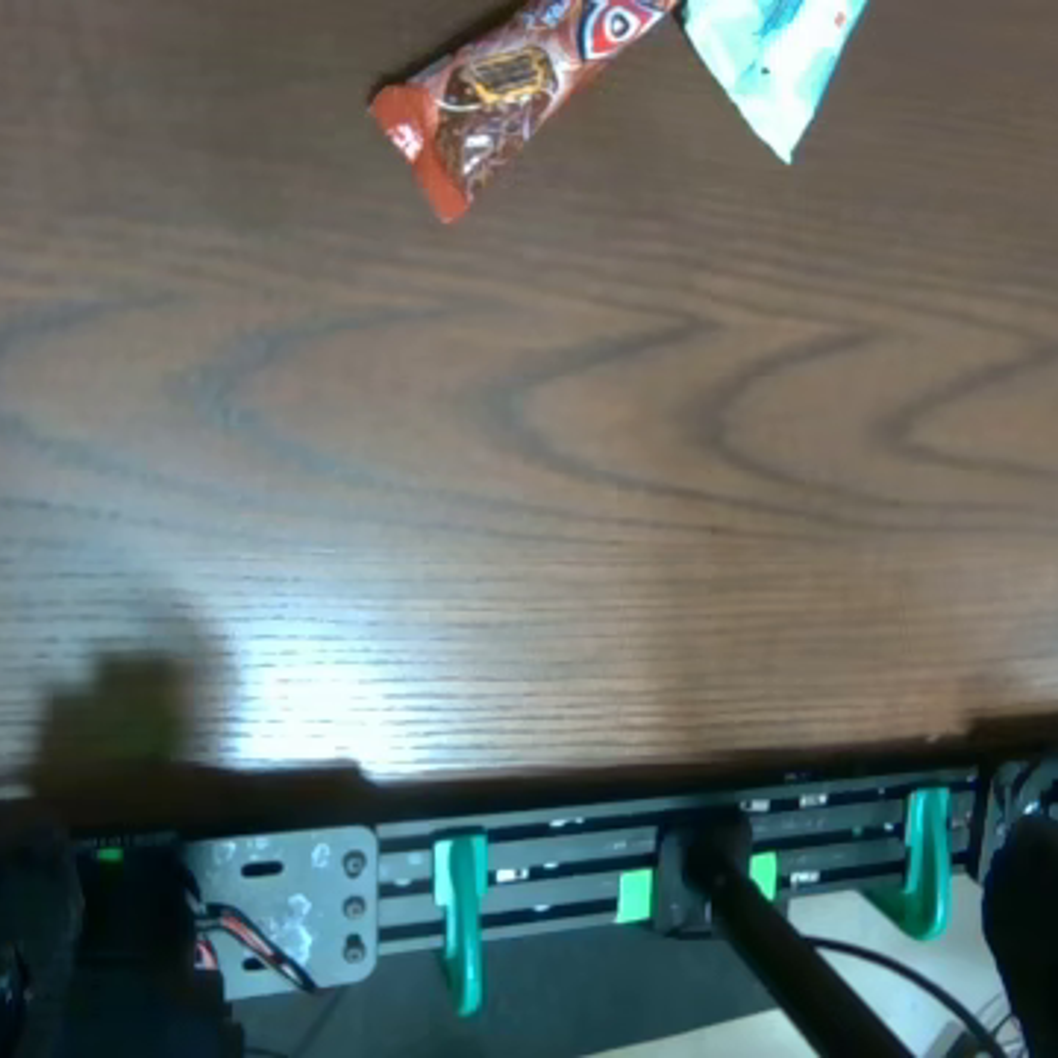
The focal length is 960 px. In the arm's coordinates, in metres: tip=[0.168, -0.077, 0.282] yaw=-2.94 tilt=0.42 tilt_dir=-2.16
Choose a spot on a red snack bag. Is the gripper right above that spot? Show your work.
Red snack bag: at (459, 116)
Spot straight below the gripper: (296, 498)
Offset right in the image ≈ 0.061 m
Offset up in the image ≈ 0.143 m
Image right, in the arm's axes = (cos(yaw), sin(yaw)) = (cos(-2.94), sin(-2.94)) = (-0.980, -0.200)
Image up, in the arm's axes = (-sin(yaw), cos(yaw)) = (0.200, -0.980)
Move = offset right × image right + offset up × image up = 0.061 × (-0.980, -0.200) + 0.143 × (0.200, -0.980) = (-0.031, -0.152) m
Goal = tip + move = (0.168, -0.077) + (-0.031, -0.152) = (0.137, -0.229) m
Length of the move = √((-0.031)² + (-0.152)²) = 0.155 m
Lined up (within 0.02 m)? 0.155 ≥ 0.02, so no
